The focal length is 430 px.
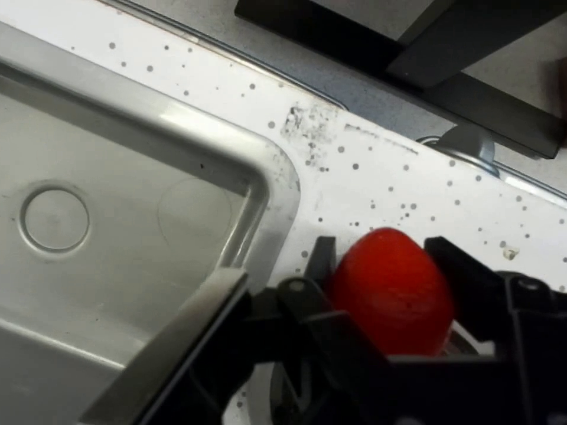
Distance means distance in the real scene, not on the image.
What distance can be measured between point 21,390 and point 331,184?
0.647ft

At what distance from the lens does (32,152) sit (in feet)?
0.88

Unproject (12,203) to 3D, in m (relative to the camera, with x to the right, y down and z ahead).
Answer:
(-0.162, -0.005, 0.272)

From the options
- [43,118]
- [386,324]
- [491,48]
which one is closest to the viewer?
[386,324]

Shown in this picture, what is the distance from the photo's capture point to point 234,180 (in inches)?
10.60

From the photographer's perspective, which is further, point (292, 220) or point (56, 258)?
point (56, 258)

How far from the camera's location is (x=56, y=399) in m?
0.24

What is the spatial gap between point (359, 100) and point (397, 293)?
676mm

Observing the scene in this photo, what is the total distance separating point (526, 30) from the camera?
1.381ft

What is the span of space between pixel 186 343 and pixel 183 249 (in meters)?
0.18

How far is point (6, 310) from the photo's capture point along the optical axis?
0.912 feet

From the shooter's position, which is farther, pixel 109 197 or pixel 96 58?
pixel 109 197

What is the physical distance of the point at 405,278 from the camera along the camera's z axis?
5.42 inches

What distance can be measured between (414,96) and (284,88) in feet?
2.09

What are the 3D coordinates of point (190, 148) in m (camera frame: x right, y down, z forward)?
(-0.056, -0.039, 0.267)

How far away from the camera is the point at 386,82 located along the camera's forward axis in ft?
2.50

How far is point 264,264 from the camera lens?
20.4 cm

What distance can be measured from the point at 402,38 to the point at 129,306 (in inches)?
22.65

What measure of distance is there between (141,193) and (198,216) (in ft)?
0.12

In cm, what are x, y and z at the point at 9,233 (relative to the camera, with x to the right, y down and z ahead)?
(-16.5, 1.3, 27.4)

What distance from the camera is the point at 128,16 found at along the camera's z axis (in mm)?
201

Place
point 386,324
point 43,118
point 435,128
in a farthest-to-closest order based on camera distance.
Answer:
point 435,128, point 43,118, point 386,324

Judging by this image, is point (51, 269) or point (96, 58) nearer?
point (96, 58)
